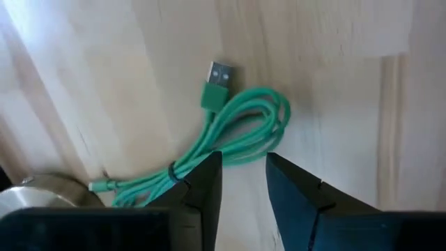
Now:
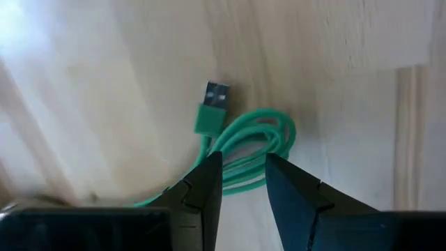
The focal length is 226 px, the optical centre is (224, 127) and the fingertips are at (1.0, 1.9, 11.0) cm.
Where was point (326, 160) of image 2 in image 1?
[319, 136]
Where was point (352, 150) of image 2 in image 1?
[341, 128]
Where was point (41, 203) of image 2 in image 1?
[53, 180]
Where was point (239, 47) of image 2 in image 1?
[243, 33]
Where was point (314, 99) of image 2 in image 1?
[309, 81]
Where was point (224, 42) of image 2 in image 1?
[230, 28]
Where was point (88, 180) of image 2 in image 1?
[99, 158]
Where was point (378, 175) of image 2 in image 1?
[364, 153]
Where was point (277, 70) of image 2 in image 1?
[276, 53]
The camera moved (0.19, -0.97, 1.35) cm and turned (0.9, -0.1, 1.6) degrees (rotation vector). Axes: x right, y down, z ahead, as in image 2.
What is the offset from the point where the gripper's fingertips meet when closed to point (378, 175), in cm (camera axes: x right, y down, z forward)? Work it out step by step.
Same point in image 1: (364, 153)
Lens distortion: small
With the camera's turn undone = (364, 153) rotated by (-0.9, 0.1, -1.6) degrees = (366, 153)
Shift in y = 153 - 175 = -22 px
Pixels from centre = 153 - 127 = 26 px
Depth = (focal length * move down - pixels from centre * move ahead) / shift = (226 * (-0.97) - 26 * 1.35) / (-22) = (-219.22 - 35.1) / (-22) = -254.32 / (-22) = 11.6 cm
Right of the camera = (x - centre x) * depth / focal length = (378 - 224) * 11.6 / 226 = 7.9 cm
Down from the camera = (y - centre y) * depth / focal length = (175 - 127) * 11.6 / 226 = 2.5 cm
Offset = (right, down, depth) - fingertips = (7.9, 2.5, 11.6) - (1.0, 1.9, 11.0) = (6.9, 0.6, 0.6) cm
Between the fingers? no
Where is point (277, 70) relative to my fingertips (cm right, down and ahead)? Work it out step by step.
Same point in image 1: (276, 53)
Lens distortion: small, but the shift is too small to rely on once the turn is undone
Depth ≈ 10.7 cm
Right of the camera = (x - centre x) * depth / focal length = (277 - 224) * 10.7 / 226 = 2.5 cm
Down from the camera = (y - centre y) * depth / focal length = (70 - 127) * 10.7 / 226 = -2.7 cm
Offset = (right, down, depth) - fingertips = (2.5, -2.7, 10.7) - (1.0, 1.9, 11.0) = (1.5, -4.6, -0.3) cm
Between the fingers? no
